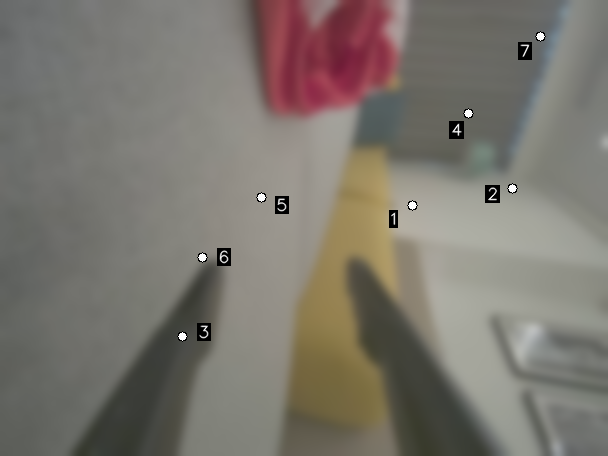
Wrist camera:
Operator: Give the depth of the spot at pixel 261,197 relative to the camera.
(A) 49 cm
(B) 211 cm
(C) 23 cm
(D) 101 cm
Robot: C
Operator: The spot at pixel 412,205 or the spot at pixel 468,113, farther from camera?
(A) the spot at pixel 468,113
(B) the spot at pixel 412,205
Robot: A
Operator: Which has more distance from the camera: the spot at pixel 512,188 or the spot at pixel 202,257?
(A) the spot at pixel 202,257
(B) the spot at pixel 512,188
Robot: B
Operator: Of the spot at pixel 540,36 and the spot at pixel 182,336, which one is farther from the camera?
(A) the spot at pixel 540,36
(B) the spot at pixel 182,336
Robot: A
